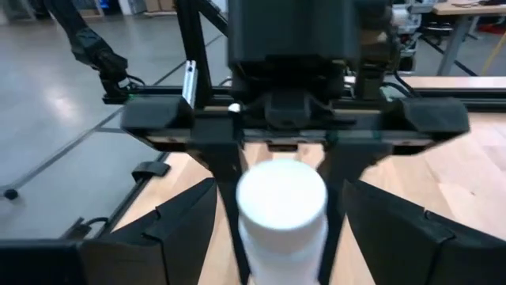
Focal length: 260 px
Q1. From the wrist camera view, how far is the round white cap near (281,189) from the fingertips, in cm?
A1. That's about 0.5 centimeters.

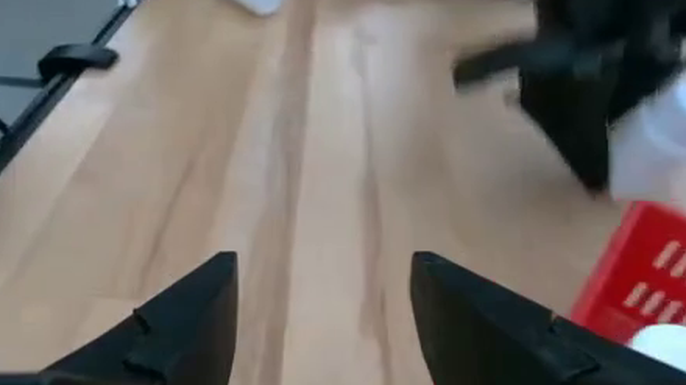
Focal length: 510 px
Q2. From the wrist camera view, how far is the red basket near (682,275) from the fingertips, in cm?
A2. That's about 20.5 centimeters.

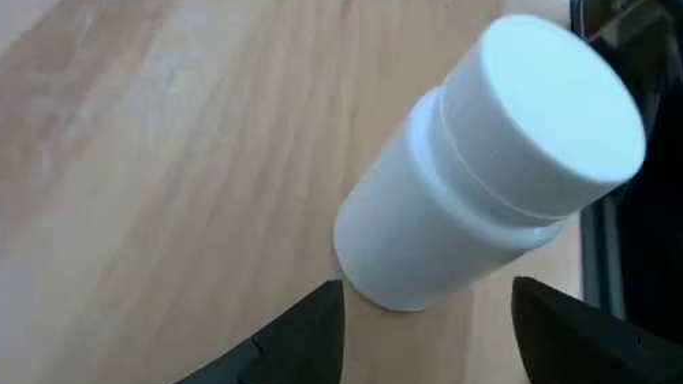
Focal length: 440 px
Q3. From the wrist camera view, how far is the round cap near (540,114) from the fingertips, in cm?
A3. That's about 5.4 centimeters.

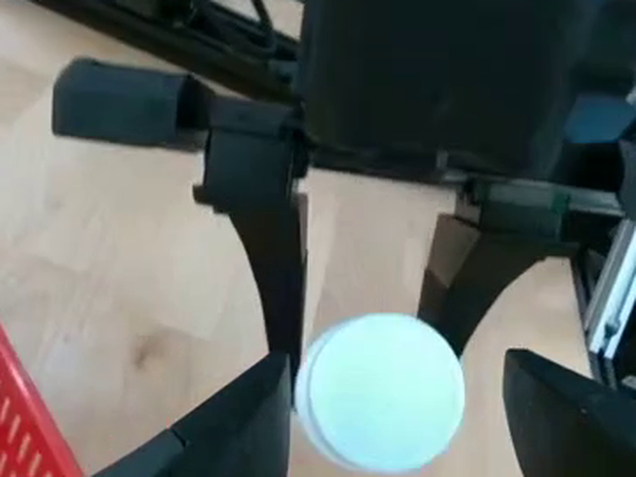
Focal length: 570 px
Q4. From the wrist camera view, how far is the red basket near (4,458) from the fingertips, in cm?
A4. That's about 15.4 centimeters.

